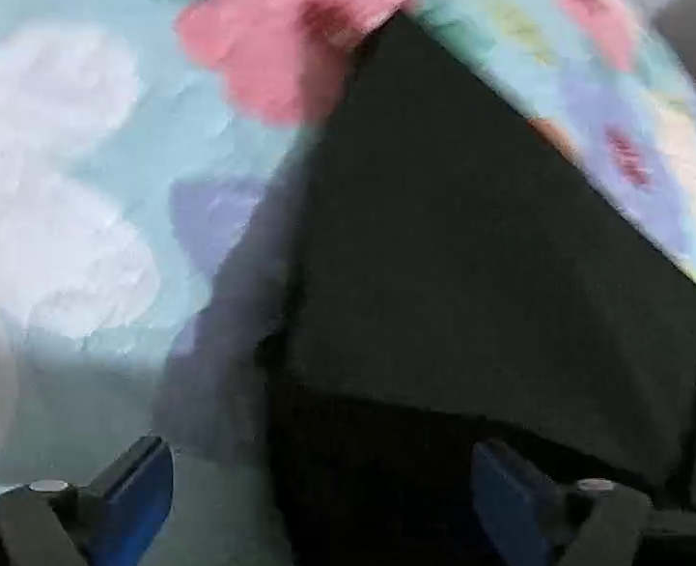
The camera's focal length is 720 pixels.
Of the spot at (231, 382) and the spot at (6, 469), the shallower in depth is the spot at (6, 469).
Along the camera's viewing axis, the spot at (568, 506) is 11 centimeters out.
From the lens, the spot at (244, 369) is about 19 centimeters away.
